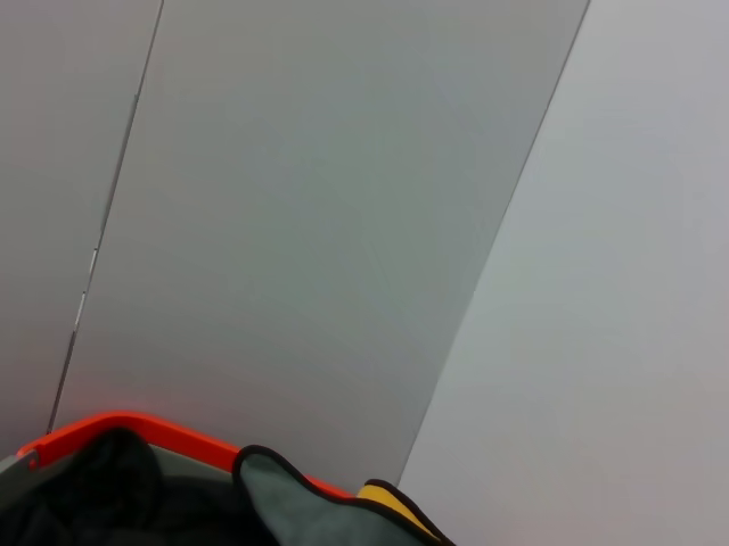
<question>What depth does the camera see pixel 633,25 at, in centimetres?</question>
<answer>65.8 cm.</answer>
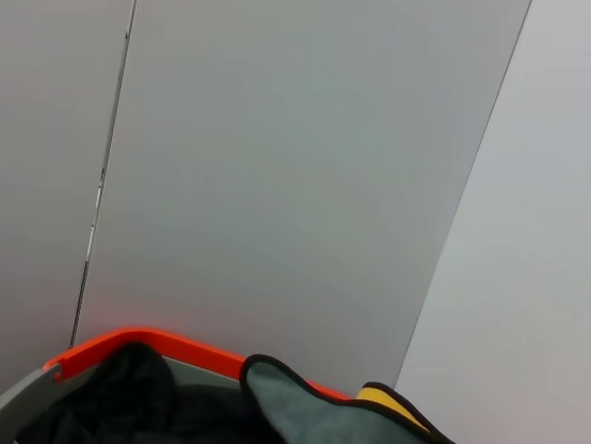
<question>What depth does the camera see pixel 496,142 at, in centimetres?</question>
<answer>70.9 cm.</answer>
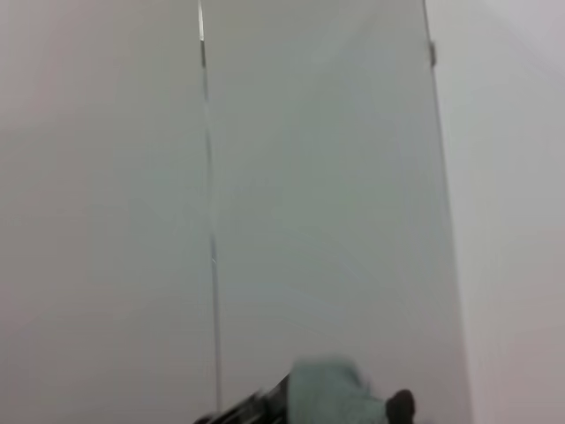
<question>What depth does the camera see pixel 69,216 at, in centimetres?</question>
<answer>78.7 cm.</answer>
